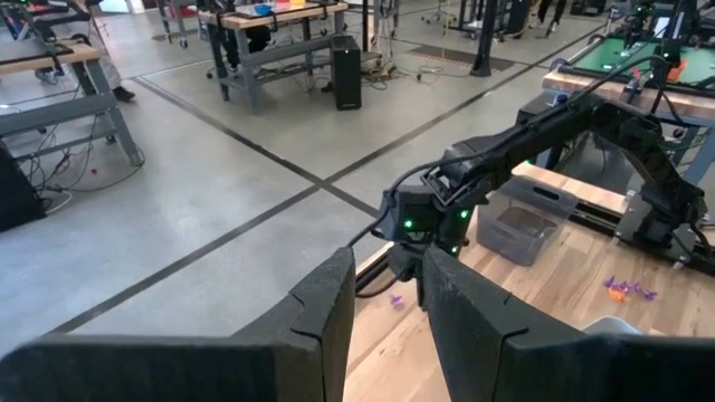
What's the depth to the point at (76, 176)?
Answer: The distance between the lens and the point at (76, 176) is 8.6 feet.
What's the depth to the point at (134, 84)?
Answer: The distance between the lens and the point at (134, 84) is 14.4 feet.
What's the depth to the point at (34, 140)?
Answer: The distance between the lens and the point at (34, 140) is 8.3 feet.
